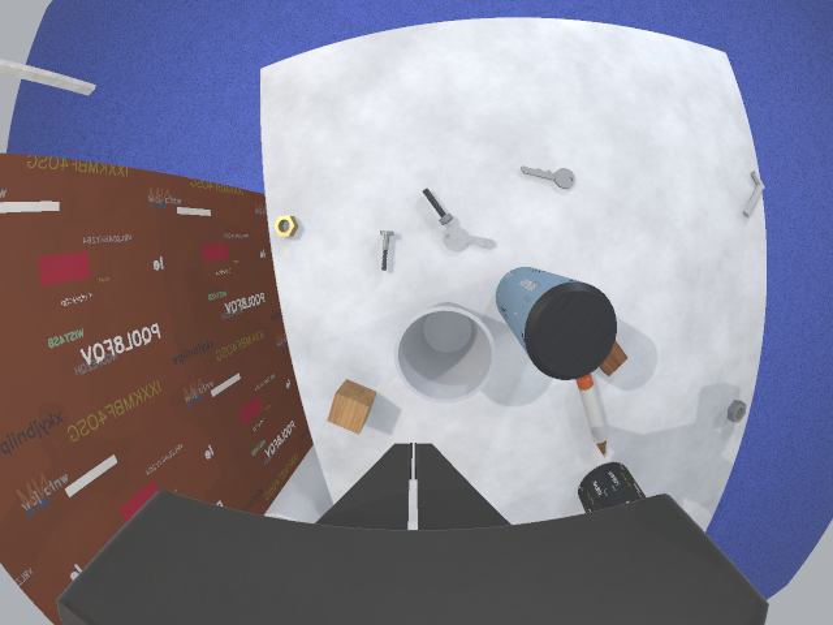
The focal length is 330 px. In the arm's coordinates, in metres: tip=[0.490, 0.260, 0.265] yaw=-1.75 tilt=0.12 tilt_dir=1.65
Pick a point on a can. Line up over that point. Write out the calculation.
Can: pixel (557, 320)
Going straight down, the gripper lands at: (438, 329)
Gap right in the picture ≈ 0.065 m
Gap up in the picture ≈ 0.039 m
Picture right, in the arm's axes = (cos(yaw), sin(yaw)) = (cos(-1.75), sin(-1.75)) = (-0.178, -0.984)
Picture up, in the arm's axes = (-sin(yaw), cos(yaw)) = (0.984, -0.178)
Move = gap right × picture right + gap up × picture up = 0.065 × (-0.178, -0.984) + 0.039 × (0.984, -0.178) = (0.027, -0.071) m
Target = tip + move = (0.490, 0.260) + (0.027, -0.071) = (0.517, 0.189) m
Distance to move = √(0.027² + (-0.071)²) = 0.076 m
Lined up to begin with (within 0.02 m)? 0.076 ≥ 0.02, so no
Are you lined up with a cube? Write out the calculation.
Cube: pixel (352, 406)
Going straight down, the gripper lands at: (438, 329)
Gap right in the picture ≈ -0.074 m
Gap up in the picture ≈ -0.068 m
Picture right, in the arm's axes = (cos(yaw), sin(yaw)) = (cos(-1.75), sin(-1.75)) = (-0.178, -0.984)
Picture up, in the arm's axes = (-sin(yaw), cos(yaw)) = (0.984, -0.178)
Move = gap right × picture right + gap up × picture up = -0.074 × (-0.178, -0.984) + (-0.068) × (0.984, -0.178) = (-0.054, 0.085) m
Target = tip + move = (0.490, 0.260) + (-0.054, 0.085) = (0.436, 0.345) m
Distance to move = √((-0.054)² + 0.085²) = 0.101 m
Lined up (within 0.02 m)? 0.101 ≥ 0.02, so no
